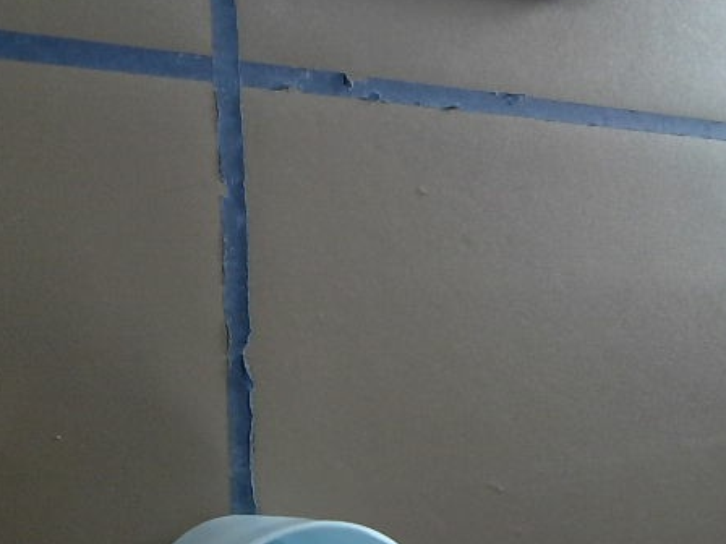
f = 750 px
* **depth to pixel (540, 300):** 13.0 inches
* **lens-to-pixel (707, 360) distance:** 14.5 inches
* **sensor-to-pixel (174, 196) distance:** 10.5 inches
